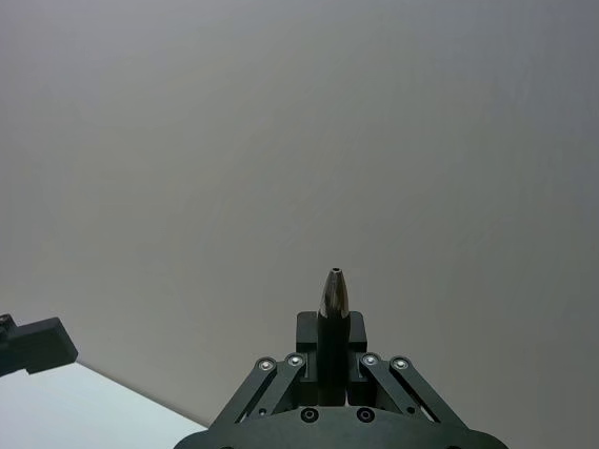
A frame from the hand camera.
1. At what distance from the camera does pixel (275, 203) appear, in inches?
About 14.9 inches.
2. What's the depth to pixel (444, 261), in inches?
It's 12.1 inches away.
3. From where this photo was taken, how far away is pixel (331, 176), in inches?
13.6 inches, roughly.
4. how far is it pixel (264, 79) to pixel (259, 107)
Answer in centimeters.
Approximately 2.5 centimeters.
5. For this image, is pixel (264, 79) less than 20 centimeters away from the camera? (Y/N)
N
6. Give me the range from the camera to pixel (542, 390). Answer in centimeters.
Roughly 28.2 centimeters from the viewpoint.
